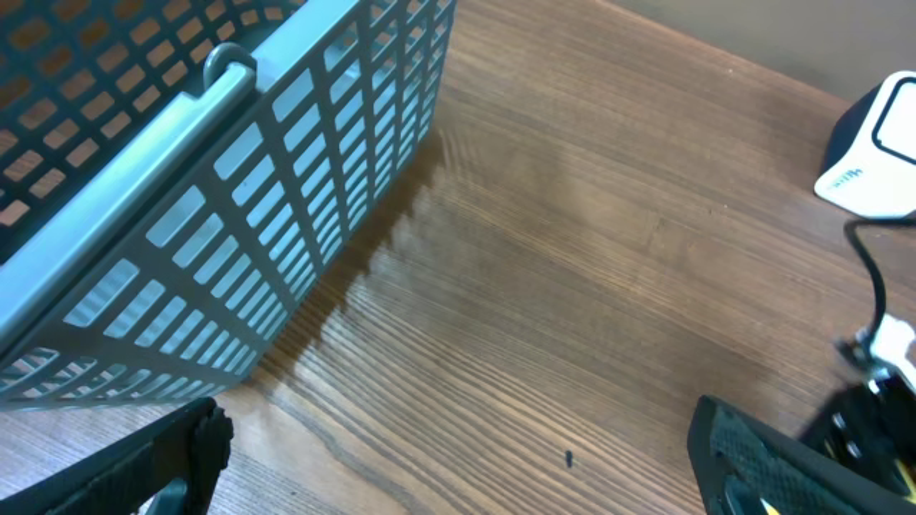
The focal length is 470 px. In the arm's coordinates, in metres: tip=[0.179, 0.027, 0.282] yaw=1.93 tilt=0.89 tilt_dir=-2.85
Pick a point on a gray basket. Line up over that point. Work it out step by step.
Gray basket: pixel (158, 283)
Going straight down, the gripper lands at: (425, 459)
Error right in the image ≈ -0.121 m
Error up in the image ≈ 0.062 m
Image right, in the arm's axes = (cos(yaw), sin(yaw)) = (cos(1.93), sin(1.93)) = (-0.352, 0.936)
Image up, in the arm's axes = (-sin(yaw), cos(yaw)) = (-0.936, -0.352)
Move = error right × image right + error up × image up = -0.121 × (-0.352, 0.936) + 0.062 × (-0.936, -0.352) = (-0.015, -0.135) m
Target = tip + move = (0.179, 0.027) + (-0.015, -0.135) = (0.164, -0.108) m
Distance to move = √((-0.015)² + (-0.135)²) = 0.136 m
Lined up already (within 0.02 m)? 0.136 ≥ 0.02, so no
